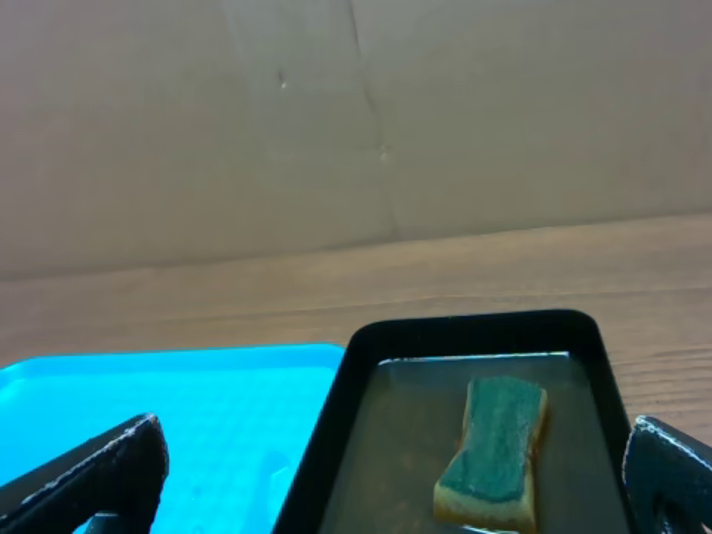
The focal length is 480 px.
In the pointing direction, the distance still to close between the jaws and the tray at pixel column 383, row 445 is 0.174 m.
The side-to-side move that centers the gripper on the tray at pixel column 383, row 445 is 0.008 m to the left.
The up/down offset of the tray at pixel column 383, row 445 from the tool axis, in the end effector's frame, is 0.176 m down.
